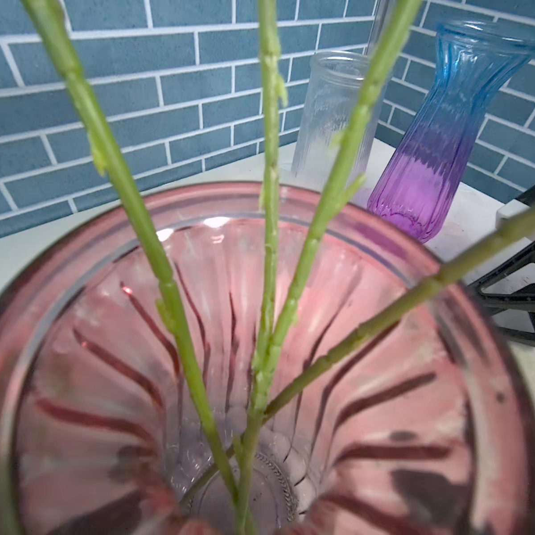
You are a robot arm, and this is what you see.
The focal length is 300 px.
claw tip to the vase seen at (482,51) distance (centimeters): 37.2
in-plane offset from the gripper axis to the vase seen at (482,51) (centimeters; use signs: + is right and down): [19.7, -14.5]
